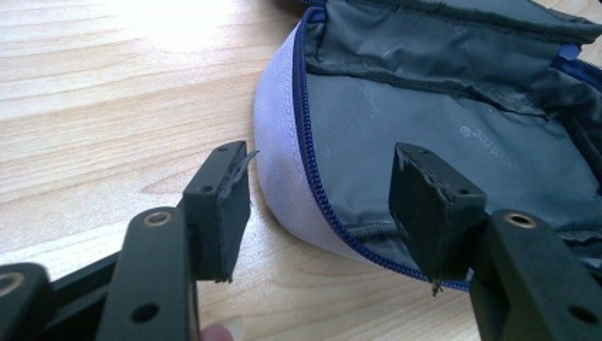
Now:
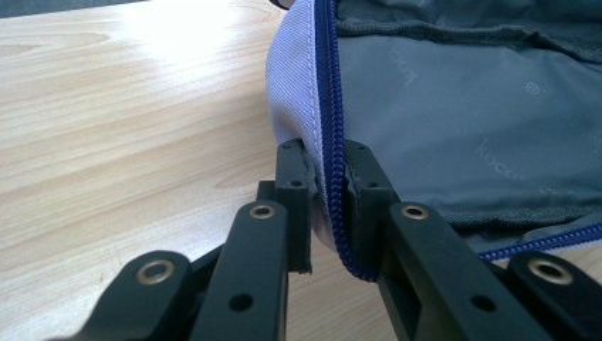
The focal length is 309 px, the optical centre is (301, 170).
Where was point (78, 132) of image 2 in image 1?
out of view
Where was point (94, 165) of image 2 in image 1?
out of view
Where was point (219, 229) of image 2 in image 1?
hidden
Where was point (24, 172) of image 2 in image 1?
out of view
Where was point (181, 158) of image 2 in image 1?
[87, 135]
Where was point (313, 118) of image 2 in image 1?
moved
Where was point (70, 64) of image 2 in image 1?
out of view
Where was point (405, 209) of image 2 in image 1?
on the gripper
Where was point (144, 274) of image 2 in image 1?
on the gripper
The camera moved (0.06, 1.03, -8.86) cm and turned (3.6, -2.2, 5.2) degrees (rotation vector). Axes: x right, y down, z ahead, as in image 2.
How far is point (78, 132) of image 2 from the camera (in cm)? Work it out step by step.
Match in image 1: out of view, so can't triangulate
Estimated depth ≈ 21.6 cm
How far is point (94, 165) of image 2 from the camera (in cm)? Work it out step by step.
Match in image 1: out of view, so can't triangulate
Estimated depth ≈ 20.7 cm
